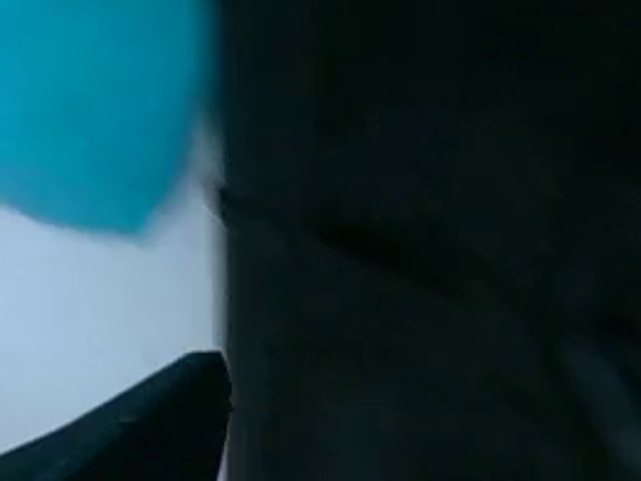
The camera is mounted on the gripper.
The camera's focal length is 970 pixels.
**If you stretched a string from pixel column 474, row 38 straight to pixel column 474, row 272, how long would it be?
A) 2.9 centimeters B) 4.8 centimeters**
B)

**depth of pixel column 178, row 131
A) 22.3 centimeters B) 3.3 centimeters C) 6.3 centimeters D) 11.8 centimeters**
A)

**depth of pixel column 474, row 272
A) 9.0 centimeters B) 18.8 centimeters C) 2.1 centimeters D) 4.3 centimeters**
B)

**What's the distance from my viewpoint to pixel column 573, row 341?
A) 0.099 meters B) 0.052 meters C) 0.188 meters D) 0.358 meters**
C)

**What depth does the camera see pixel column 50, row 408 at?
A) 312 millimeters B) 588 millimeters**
A)

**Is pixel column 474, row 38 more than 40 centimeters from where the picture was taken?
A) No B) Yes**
A)

